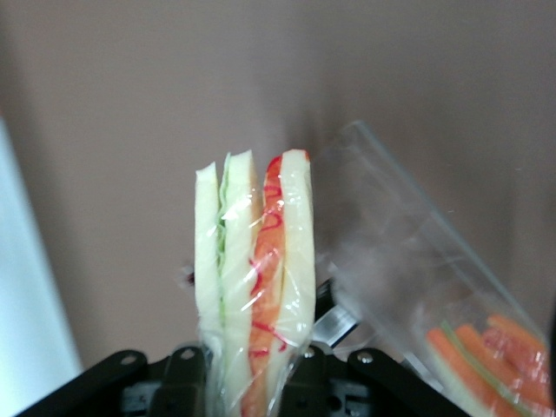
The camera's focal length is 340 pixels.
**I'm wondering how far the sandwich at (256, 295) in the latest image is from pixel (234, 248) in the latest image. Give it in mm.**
18 millimeters.

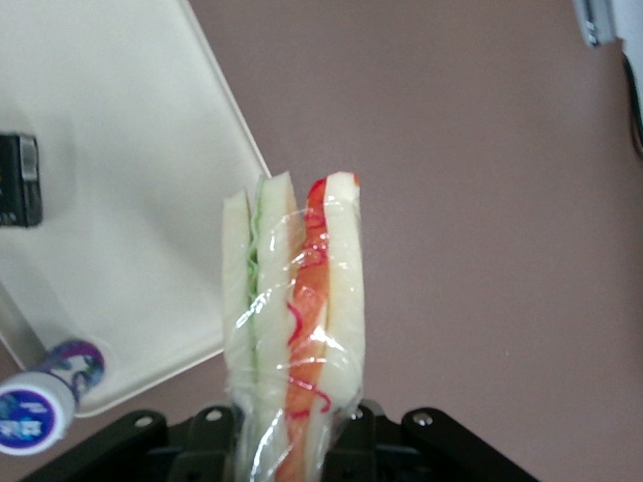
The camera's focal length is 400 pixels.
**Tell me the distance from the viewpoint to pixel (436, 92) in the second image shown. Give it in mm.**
373 millimeters.

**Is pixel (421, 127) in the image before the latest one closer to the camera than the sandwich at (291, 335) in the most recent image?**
No.

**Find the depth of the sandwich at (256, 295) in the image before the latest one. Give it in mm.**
110 millimeters.

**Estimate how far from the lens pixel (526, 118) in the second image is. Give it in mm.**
389 millimeters.

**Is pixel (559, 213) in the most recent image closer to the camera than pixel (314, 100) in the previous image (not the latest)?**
No.

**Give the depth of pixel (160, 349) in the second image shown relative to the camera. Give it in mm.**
367 millimeters.

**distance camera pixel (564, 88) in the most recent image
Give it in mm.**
389 millimeters.

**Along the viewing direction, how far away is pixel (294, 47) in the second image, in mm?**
349 millimeters.

